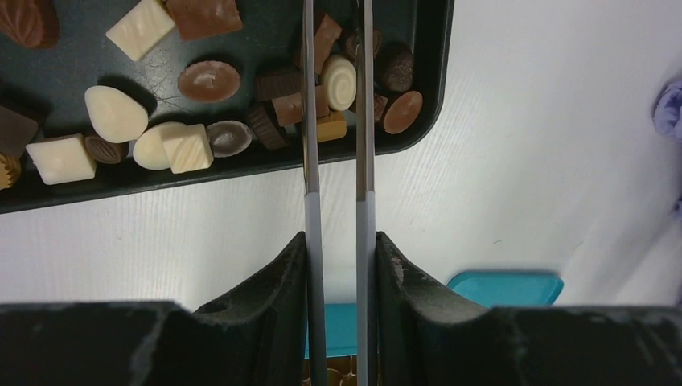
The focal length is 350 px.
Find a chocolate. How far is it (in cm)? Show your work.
Pixel: (209, 80)
Edges: (178, 82), (240, 82)
Size in the image = 240 - 178 = 62 px
Actual size ≈ 3.6 cm
Distance from the camera = focal length × actual size / size in the image = 350 × 3.6 / 62 = 20.3 cm
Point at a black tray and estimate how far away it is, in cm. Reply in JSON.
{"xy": [48, 76], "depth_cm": 20.0}
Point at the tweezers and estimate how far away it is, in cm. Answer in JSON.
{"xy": [365, 215], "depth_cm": 12.4}
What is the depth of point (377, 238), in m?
0.13
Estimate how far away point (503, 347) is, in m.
0.03
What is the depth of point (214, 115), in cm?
23.6
